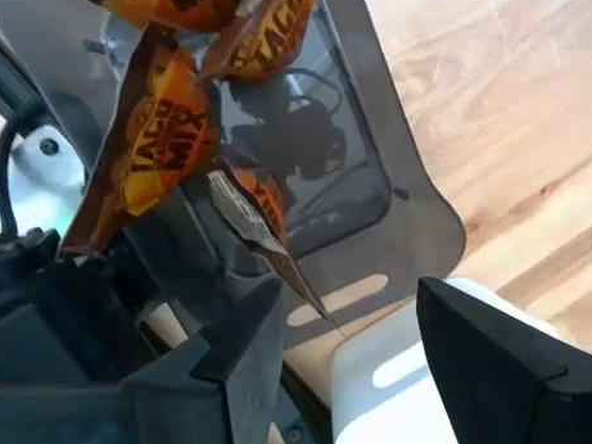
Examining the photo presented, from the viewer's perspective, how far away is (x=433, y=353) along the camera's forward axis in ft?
0.30

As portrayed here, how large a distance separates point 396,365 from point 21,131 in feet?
0.77

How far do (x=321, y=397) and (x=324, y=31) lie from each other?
0.820 ft

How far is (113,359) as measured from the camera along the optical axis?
5.17 inches

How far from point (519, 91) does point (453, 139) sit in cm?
4.9

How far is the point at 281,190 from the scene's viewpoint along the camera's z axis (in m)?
0.26

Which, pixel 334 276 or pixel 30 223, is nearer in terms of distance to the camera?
pixel 30 223

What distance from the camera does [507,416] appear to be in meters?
0.06

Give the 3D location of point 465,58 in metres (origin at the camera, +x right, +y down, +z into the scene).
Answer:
(0.102, -0.099, 0.248)

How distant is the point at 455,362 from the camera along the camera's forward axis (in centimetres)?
8.1

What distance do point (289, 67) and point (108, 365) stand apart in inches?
7.25

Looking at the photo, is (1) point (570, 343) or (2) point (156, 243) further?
(1) point (570, 343)

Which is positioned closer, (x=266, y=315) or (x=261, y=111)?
(x=266, y=315)

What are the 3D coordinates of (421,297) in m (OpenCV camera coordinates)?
(0.030, 0.018, 0.099)

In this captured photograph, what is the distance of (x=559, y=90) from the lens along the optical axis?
25.8 centimetres

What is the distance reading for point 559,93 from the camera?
0.26 meters

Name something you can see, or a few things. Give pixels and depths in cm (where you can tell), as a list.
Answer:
- orange packets [149,132]
- dark tray [387,184]: 26.7 cm

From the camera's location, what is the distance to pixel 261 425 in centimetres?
8.5
